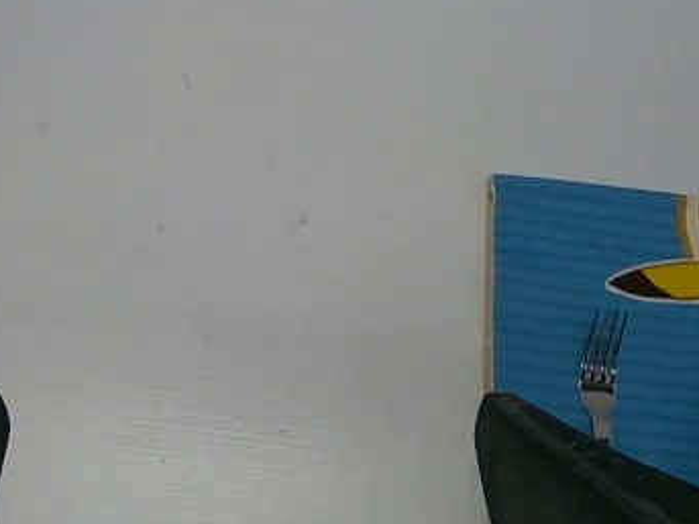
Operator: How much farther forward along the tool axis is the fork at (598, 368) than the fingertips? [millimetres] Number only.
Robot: 221
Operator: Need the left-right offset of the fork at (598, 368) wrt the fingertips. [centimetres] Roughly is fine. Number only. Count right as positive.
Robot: +22
